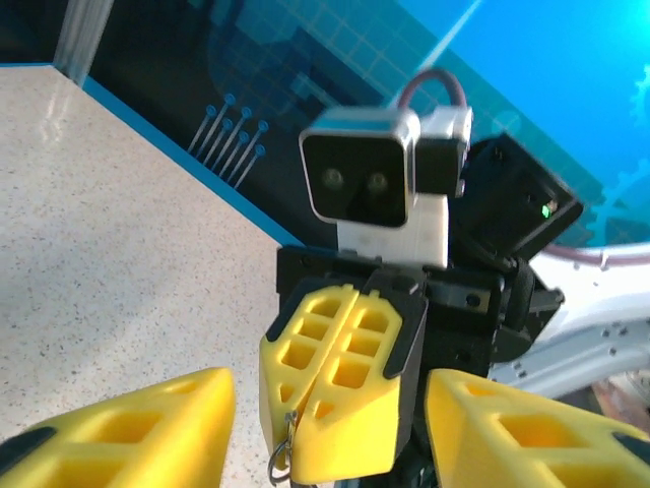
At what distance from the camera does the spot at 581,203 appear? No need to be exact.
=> about 22 cm
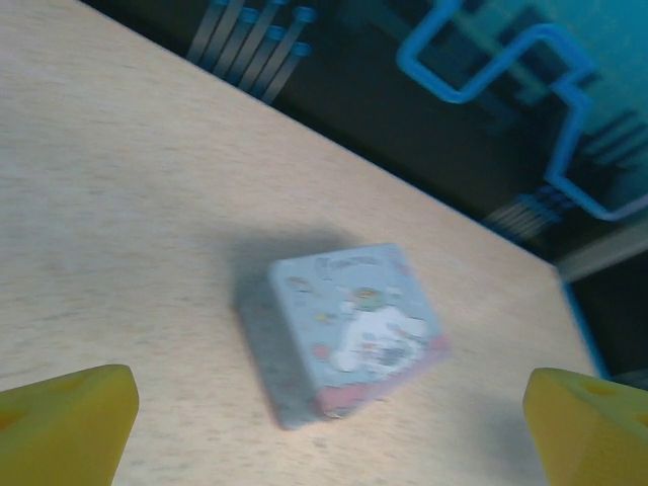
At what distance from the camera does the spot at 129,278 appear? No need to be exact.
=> about 32 cm
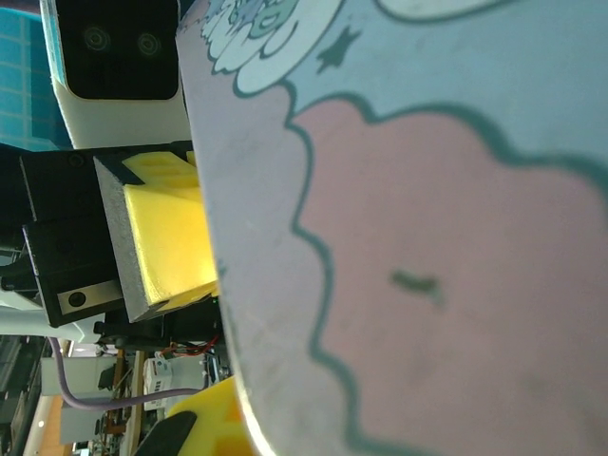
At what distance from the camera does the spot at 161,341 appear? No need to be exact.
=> about 44 cm
